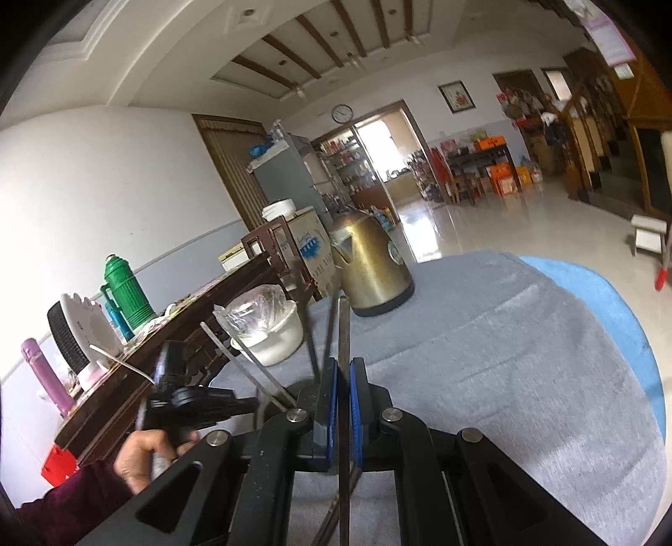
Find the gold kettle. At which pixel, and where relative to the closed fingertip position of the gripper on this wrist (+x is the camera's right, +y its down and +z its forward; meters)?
(370,260), offset (0.061, -0.112, 0.399)

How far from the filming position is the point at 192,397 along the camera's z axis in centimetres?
24.0

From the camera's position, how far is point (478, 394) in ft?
0.870

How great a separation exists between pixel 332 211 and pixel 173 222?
6.445 ft

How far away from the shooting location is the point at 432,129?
3.635 m

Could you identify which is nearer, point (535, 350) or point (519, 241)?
point (535, 350)

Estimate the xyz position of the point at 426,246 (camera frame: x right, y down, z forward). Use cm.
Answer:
(95.8, -55.0, 270.3)

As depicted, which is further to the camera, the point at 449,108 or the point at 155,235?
the point at 449,108

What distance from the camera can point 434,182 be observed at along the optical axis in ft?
13.916

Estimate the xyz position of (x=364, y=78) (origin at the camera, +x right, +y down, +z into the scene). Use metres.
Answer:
(0.440, -3.942, 3.411)

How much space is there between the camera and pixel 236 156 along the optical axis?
273.8cm

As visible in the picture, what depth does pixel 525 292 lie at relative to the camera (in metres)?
0.366

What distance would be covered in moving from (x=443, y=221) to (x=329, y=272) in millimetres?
1843

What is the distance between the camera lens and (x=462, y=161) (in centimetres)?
337.0

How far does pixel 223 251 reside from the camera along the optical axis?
2.255 metres

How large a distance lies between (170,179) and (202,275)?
97.0cm

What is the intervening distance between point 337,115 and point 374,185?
1.541m

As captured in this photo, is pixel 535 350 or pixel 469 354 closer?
pixel 535 350
